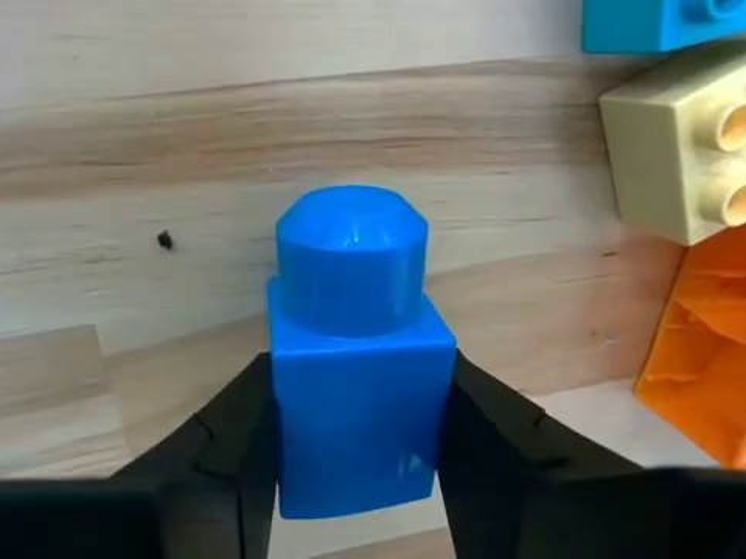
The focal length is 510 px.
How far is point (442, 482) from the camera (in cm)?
8.8
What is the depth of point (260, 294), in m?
0.107
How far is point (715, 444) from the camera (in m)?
0.119
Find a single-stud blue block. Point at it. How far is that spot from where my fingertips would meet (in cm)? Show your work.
Where the fingertips would meet: at (348, 372), depth ≈ 11.0 cm
Single-stud blue block: at (364, 342), depth ≈ 7.8 cm
Ahead = object depth − fingertip depth = 7.8 − 11.0 = -3.2 cm
Right of the fingertips ≈ 0.0 cm
Down from the fingertips ≈ -1.0 cm
Distance = √(ahead² + right² + down²) = √((-3.2)² + 0.0² + (-1.0)²) = 3.4 cm
